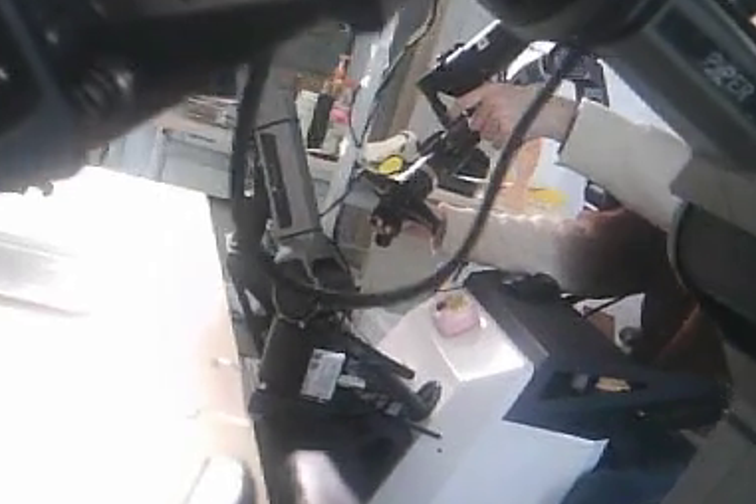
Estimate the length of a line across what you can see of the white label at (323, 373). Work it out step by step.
Physical size ≈ 5.3 cm
Edges: (314, 400), (331, 351)
Size in the image = √((331 − 314)² + (400 − 351)²) = 52 px
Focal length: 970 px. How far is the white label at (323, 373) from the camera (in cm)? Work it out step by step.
Depth = focal length × physical size ÷ size in the image = 970 × 5.3 ÷ 52 = 98.9 cm
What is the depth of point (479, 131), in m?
1.06
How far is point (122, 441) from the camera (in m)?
0.82
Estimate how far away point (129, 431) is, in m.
0.84
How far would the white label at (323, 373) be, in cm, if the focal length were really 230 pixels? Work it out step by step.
Depth = focal length × physical size ÷ size in the image = 230 × 5.3 ÷ 52 = 23.4 cm
